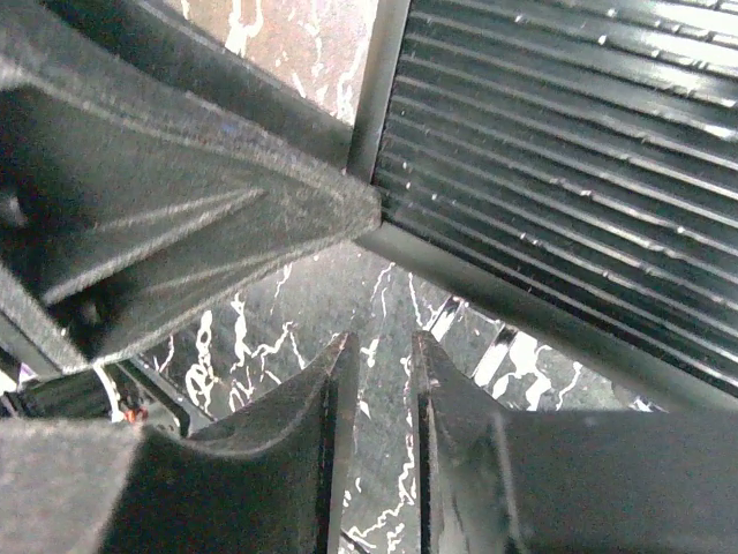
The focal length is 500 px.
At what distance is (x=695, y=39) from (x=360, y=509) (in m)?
0.28

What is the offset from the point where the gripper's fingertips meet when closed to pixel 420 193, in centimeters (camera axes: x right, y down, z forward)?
(1.0, -4.1, -1.9)

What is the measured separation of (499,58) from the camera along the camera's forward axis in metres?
0.11

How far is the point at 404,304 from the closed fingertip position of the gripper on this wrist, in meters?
0.08

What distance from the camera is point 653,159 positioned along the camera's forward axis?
95 mm

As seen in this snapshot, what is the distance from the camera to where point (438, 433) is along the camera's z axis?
73 millimetres

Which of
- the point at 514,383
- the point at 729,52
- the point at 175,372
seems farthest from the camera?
the point at 175,372

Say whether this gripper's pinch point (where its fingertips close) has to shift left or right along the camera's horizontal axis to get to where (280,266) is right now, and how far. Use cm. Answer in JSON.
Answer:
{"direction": "left", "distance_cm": 2.7}

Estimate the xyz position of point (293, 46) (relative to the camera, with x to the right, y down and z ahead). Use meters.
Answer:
(-0.033, -0.103, 0.228)

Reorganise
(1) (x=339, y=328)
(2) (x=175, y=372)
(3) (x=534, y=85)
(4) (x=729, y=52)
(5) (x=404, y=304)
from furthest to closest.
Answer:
(2) (x=175, y=372) > (1) (x=339, y=328) > (5) (x=404, y=304) > (3) (x=534, y=85) > (4) (x=729, y=52)

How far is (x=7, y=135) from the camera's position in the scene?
8.8 cm

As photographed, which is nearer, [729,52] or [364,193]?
[729,52]

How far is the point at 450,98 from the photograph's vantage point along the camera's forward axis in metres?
0.12

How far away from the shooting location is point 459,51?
114 millimetres

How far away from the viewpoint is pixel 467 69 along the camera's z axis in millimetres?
115

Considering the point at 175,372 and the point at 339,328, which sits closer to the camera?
the point at 339,328

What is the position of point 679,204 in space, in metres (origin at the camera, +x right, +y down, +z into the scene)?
(0.062, -0.014, 0.094)

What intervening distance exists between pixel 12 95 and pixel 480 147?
90mm

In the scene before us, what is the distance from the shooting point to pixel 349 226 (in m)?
0.14

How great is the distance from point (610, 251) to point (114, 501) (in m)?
0.10

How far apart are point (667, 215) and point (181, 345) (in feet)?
1.09

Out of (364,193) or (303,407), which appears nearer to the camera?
(303,407)

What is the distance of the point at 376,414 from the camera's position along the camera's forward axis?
260 mm

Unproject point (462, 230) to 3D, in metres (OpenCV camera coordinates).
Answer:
(0.024, -0.012, 0.125)

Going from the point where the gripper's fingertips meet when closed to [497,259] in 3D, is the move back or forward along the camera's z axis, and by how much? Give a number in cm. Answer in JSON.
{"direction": "back", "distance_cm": 2.7}

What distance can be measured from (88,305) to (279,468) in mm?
75

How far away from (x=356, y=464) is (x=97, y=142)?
231 millimetres
